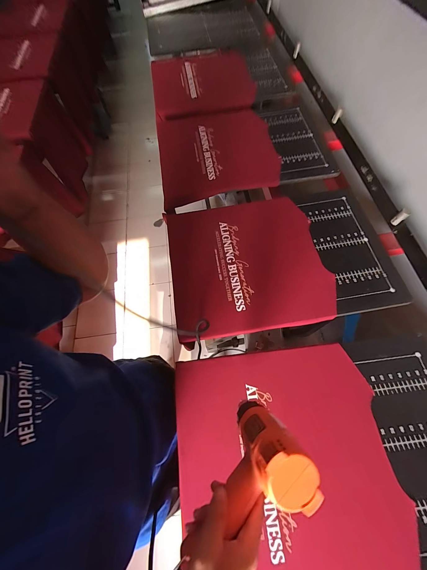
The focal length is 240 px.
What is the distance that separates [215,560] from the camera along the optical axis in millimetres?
235

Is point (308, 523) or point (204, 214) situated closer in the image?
point (308, 523)

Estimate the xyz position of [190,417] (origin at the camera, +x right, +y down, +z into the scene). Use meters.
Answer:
(-0.052, 0.297, 0.526)

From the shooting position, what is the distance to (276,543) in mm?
424

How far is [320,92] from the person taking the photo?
96.4cm

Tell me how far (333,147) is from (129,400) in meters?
1.101

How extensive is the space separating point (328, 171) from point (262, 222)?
34.4 cm

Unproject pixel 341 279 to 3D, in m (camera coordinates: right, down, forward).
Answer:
(0.344, -0.015, 0.632)

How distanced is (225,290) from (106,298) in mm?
1293

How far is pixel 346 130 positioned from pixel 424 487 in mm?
1090

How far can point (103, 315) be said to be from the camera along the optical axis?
1.614m

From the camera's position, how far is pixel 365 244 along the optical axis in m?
0.675

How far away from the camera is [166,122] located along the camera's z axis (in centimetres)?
102.8

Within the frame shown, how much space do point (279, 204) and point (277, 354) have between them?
17.70 inches

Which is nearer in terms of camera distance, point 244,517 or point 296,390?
point 244,517

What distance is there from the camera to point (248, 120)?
0.985 meters

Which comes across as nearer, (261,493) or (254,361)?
(261,493)

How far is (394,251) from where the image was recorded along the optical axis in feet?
2.287

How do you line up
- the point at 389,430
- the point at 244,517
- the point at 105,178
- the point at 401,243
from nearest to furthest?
the point at 244,517
the point at 389,430
the point at 401,243
the point at 105,178

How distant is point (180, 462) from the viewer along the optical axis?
1.603 feet

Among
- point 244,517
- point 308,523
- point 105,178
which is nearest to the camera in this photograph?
point 244,517

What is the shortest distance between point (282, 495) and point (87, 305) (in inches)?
65.06

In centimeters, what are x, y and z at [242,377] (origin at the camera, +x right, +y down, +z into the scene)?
(6.6, 21.3, 54.0)
